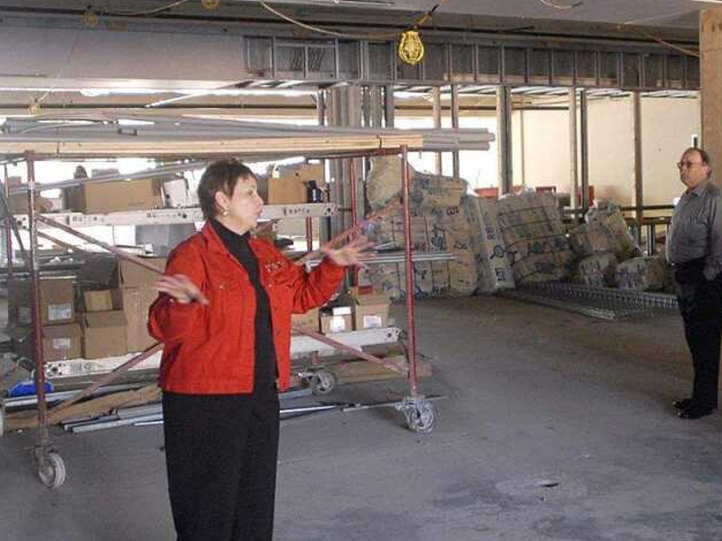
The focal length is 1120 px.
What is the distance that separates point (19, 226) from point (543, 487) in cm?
374

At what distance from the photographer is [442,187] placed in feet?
44.2

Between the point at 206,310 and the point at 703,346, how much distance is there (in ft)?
12.6

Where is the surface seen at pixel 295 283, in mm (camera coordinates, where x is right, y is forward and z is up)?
(-221, 4024, -43)

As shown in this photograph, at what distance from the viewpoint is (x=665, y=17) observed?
25.9 feet

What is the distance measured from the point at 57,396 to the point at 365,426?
210cm

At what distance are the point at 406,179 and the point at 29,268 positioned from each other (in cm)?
264

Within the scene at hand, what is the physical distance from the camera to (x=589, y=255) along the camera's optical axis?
43.8ft

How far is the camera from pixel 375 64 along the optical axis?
40.5 feet

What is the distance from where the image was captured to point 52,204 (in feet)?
28.7

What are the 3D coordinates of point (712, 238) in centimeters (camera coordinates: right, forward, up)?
(203, 630, 18)

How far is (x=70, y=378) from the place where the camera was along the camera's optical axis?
7.21 m

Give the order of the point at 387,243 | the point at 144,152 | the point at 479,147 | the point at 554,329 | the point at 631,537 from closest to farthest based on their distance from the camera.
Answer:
the point at 631,537 < the point at 144,152 < the point at 479,147 < the point at 554,329 < the point at 387,243

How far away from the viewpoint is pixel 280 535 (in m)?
4.99

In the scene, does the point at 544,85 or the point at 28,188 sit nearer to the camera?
the point at 28,188

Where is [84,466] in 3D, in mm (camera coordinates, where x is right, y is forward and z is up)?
(-1464, 6338, -1055)

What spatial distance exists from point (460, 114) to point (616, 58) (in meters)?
8.67

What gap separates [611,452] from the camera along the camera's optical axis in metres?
5.97

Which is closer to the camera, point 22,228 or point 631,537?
point 631,537

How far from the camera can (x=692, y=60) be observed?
15035mm

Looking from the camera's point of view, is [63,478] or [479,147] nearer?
[63,478]

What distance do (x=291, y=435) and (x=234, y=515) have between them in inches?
120

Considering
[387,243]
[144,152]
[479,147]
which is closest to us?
[144,152]
